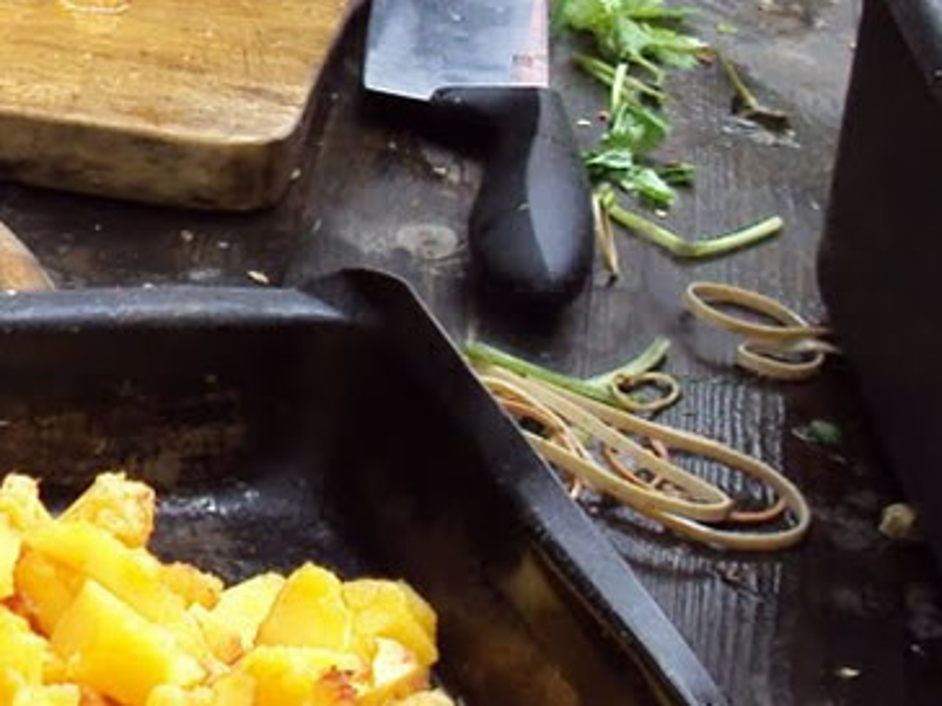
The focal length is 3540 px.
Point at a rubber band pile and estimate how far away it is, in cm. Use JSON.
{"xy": [650, 448], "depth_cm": 134.7}
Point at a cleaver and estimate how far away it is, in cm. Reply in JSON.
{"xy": [487, 91], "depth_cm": 149.3}
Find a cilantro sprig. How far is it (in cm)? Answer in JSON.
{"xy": [637, 109], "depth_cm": 158.3}
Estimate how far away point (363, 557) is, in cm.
119.5
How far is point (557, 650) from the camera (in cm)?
112.1
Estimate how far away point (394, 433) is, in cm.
118.9
